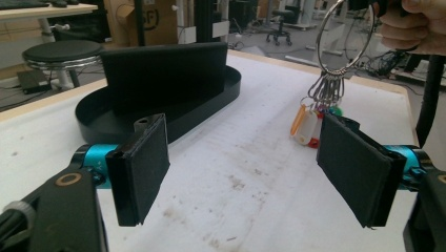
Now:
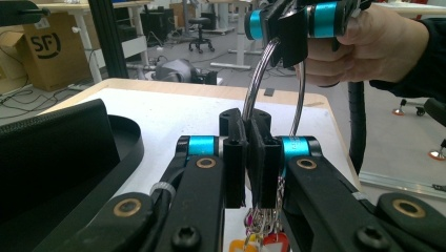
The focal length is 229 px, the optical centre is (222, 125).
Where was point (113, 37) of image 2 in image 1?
[207, 17]
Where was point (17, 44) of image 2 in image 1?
[128, 16]
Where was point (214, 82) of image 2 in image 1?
hidden
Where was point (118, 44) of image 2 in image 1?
[210, 24]
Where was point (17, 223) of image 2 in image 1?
[164, 109]
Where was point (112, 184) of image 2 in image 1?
[222, 101]
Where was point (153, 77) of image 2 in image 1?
hidden
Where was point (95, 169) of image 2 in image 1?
[208, 92]
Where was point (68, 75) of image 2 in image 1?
hidden
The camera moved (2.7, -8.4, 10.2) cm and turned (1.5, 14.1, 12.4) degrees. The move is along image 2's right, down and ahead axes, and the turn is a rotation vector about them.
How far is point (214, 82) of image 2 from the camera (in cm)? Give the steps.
Match in image 1: hidden, so can't triangulate
Depth ~ 197.7 cm
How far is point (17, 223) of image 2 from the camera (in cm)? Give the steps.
Match in image 1: (164, 109)
Lens distortion: small
Corrected for the turn = (164, 109) rotated by (-1.5, -14.1, -12.4) degrees = (97, 134)
Disparity in y = 134 - 223 = -89 px
Pixels from centre = 134 - 125 = 9 px
Depth = (focal length * move down - pixels from centre * move ahead) / disparity = (229 * (-8.4) - 9 * 10.2) / (-89) = (-1923.6 - 91.8) / (-89) = -2015.4 / (-89) = 22.6 cm
